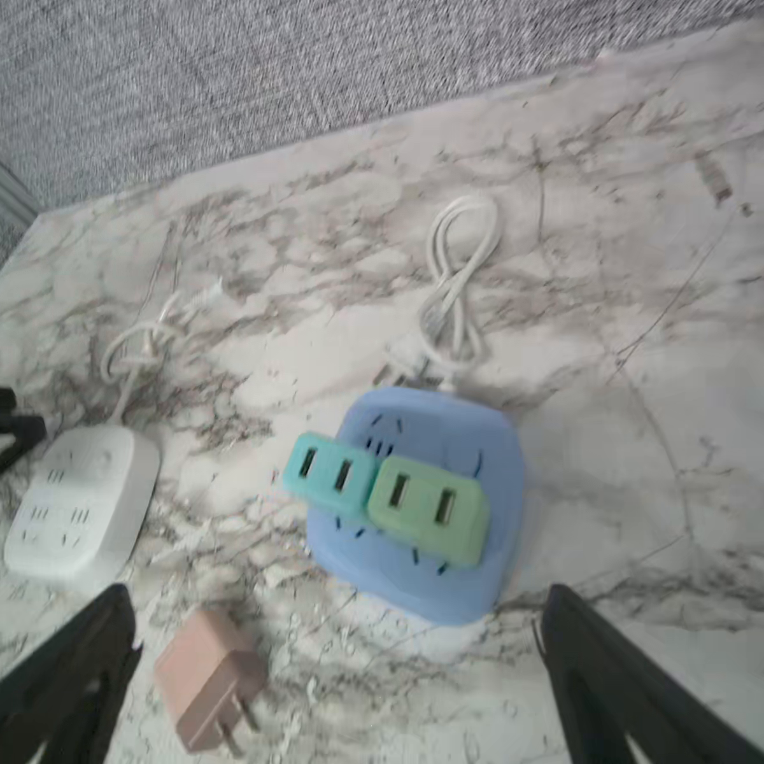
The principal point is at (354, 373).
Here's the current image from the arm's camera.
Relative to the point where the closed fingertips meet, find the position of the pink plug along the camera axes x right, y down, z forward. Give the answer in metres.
[-0.063, 0.091, 0.114]
